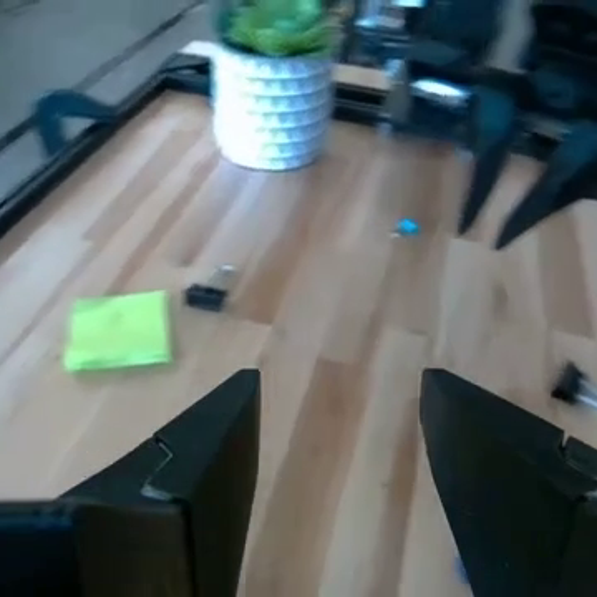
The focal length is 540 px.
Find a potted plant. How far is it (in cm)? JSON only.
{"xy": [274, 101], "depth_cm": 55.5}
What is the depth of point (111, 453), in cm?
35.7
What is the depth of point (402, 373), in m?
0.42
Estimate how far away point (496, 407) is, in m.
0.09
